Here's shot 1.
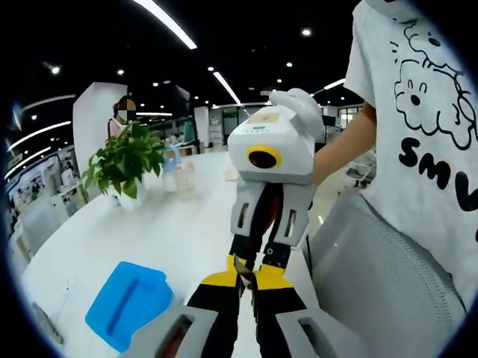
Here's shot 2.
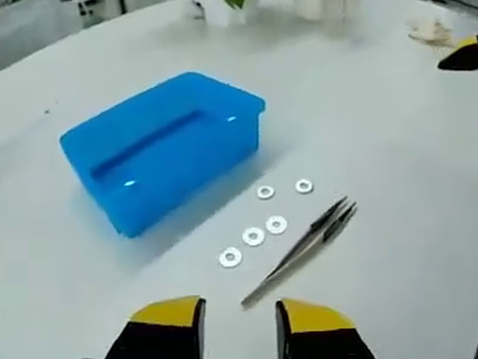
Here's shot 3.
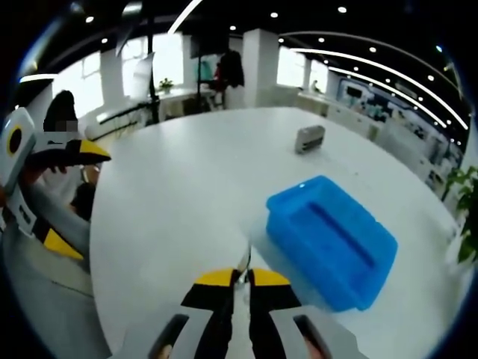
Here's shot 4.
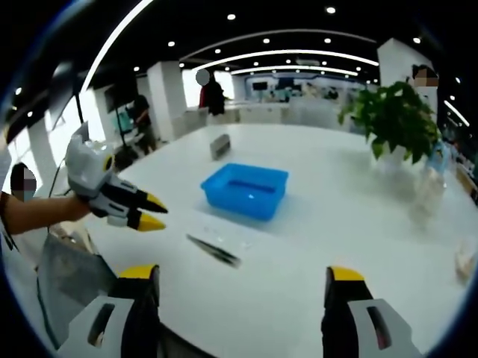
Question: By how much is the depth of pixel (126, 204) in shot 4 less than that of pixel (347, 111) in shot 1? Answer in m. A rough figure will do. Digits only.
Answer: 4.32

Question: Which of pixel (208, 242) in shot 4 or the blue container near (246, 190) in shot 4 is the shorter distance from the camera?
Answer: pixel (208, 242) in shot 4

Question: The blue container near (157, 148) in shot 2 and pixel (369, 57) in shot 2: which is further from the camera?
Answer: pixel (369, 57) in shot 2

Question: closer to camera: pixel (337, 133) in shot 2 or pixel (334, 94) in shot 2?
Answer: pixel (337, 133) in shot 2

